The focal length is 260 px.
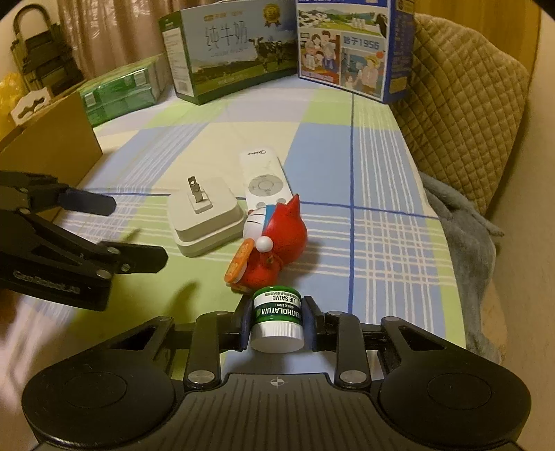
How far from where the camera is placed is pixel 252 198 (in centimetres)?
22.7

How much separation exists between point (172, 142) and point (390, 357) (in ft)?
1.246

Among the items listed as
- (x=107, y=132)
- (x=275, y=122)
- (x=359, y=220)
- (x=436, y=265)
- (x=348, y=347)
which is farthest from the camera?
(x=107, y=132)

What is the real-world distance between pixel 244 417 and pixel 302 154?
0.287 metres

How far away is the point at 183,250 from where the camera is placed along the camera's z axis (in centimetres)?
20.3

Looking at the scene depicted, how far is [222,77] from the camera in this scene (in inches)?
16.79

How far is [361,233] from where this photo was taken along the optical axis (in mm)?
211

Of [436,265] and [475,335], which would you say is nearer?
[436,265]

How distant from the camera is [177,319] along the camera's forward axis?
0.558 ft

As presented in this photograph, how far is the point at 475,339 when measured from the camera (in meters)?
0.375

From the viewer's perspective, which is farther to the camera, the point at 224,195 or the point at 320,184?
the point at 320,184

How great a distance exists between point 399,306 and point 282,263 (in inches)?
3.52

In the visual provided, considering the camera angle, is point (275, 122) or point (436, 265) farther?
point (275, 122)

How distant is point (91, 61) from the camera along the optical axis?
45.19 inches

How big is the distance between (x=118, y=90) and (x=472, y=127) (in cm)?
81.4

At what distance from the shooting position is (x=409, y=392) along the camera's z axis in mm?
48

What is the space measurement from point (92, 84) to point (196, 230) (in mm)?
600

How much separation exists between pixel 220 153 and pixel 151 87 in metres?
0.327

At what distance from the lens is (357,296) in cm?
17.4

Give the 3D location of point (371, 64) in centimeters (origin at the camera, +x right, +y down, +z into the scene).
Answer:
(16.5, -30.8, 35.7)

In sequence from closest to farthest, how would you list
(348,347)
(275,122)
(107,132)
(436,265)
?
(348,347)
(436,265)
(275,122)
(107,132)

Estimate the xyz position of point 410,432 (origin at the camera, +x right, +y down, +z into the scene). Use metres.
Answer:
(0.027, 0.039, 0.036)

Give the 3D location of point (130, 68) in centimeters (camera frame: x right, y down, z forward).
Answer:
(-35.7, -41.7, 45.4)
